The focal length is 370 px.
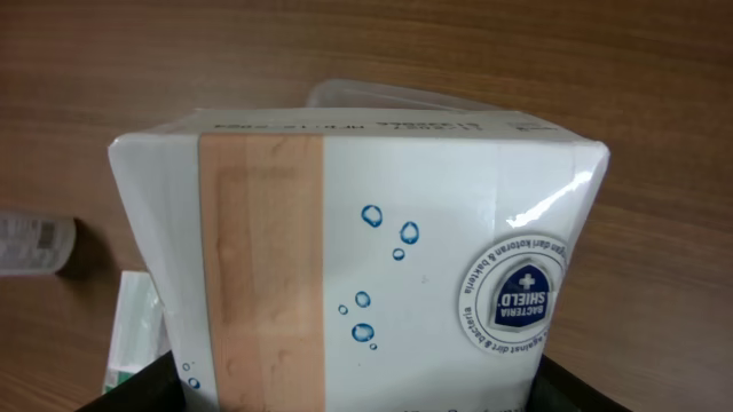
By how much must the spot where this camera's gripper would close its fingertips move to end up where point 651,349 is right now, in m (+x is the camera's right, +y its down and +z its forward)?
(0.212, 0.072, 0.175)

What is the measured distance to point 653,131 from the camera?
0.962ft

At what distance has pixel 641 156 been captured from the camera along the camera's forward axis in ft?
0.957

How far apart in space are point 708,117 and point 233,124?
37.2 centimetres

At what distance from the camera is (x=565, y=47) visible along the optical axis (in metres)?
0.315

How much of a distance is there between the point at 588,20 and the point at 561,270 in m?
0.344

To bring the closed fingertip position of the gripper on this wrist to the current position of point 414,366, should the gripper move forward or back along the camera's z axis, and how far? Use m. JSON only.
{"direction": "back", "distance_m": 0.030}

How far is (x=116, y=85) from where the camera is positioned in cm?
38.9

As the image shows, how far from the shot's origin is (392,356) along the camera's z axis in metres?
0.064

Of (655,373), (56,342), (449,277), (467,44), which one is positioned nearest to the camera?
(449,277)

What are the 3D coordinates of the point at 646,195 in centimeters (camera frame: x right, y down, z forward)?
(22.1, -0.7, 28.7)

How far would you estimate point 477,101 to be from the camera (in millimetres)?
321

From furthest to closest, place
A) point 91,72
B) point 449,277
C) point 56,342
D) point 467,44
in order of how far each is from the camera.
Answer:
1. point 91,72
2. point 56,342
3. point 467,44
4. point 449,277

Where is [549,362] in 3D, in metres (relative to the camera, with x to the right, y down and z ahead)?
(0.036, 0.030, 0.071)

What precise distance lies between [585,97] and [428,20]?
0.152m

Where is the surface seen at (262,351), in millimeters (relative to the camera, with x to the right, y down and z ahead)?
(-17, 26, 65)

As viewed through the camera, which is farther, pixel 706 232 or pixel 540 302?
pixel 706 232

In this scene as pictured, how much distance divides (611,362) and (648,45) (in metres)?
0.256

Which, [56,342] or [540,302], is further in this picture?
[56,342]

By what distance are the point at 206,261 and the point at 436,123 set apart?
4.8cm

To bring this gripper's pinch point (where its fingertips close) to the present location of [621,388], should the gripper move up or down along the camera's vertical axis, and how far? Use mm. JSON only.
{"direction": "down", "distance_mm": 100}

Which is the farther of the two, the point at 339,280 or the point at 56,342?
the point at 56,342

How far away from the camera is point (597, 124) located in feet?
0.989

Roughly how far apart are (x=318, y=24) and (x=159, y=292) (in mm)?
351

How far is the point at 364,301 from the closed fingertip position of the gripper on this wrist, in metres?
0.038

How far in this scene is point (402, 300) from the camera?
0.204 ft

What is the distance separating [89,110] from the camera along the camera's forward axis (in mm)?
390
